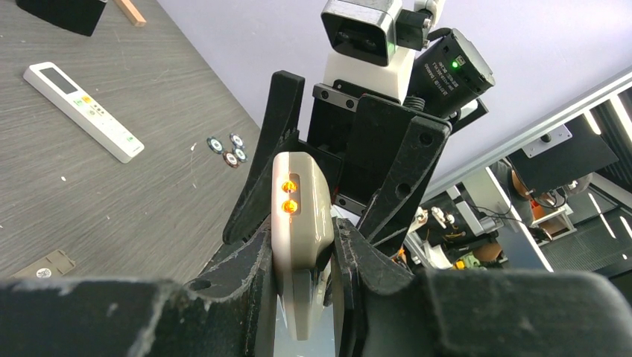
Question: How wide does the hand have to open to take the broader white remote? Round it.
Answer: About 4 cm.

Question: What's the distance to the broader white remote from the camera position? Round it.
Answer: About 39 cm.

